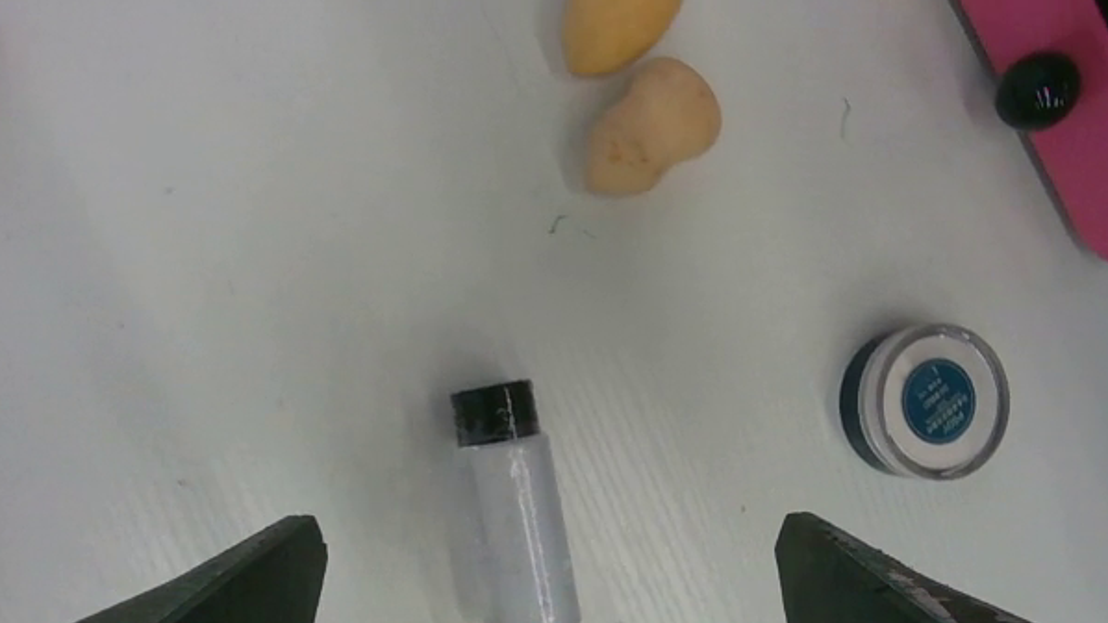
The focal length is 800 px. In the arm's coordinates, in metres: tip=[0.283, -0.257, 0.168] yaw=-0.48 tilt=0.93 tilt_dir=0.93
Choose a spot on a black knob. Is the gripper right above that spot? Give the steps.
Black knob: pixel (1040, 84)
Spot straight below the gripper: (471, 496)
Error right in the image ≈ 0.226 m
Error up in the image ≈ 0.161 m
Image right, in the arm's axes = (cos(yaw), sin(yaw)) = (cos(-0.48), sin(-0.48)) = (0.887, -0.462)
Image up, in the arm's axes = (-sin(yaw), cos(yaw)) = (0.462, 0.887)
Move = error right × image right + error up × image up = 0.226 × (0.887, -0.462) + 0.161 × (0.462, 0.887) = (0.275, 0.038) m
New position = tip + move = (0.283, -0.257) + (0.275, 0.038) = (0.558, -0.219) m
Length of the move = √(0.275² + 0.038²) = 0.278 m
Lined up (within 0.02 m)? 0.278 ≥ 0.02, so no
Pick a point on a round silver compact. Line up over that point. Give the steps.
Round silver compact: pixel (925, 392)
Spot straight below the gripper: (471, 496)
Error right in the image ≈ 0.183 m
Error up in the image ≈ 0.039 m
Image right, in the arm's axes = (cos(yaw), sin(yaw)) = (cos(-0.48), sin(-0.48)) = (0.887, -0.462)
Image up, in the arm's axes = (-sin(yaw), cos(yaw)) = (0.462, 0.887)
Move = error right × image right + error up × image up = 0.183 × (0.887, -0.462) + 0.039 × (0.462, 0.887) = (0.180, -0.050) m
New position = tip + move = (0.283, -0.257) + (0.180, -0.050) = (0.463, -0.307) m
Length of the move = √(0.180² + (-0.050)²) = 0.187 m
Already lined up (within 0.02 m)? 0.187 ≥ 0.02, so no
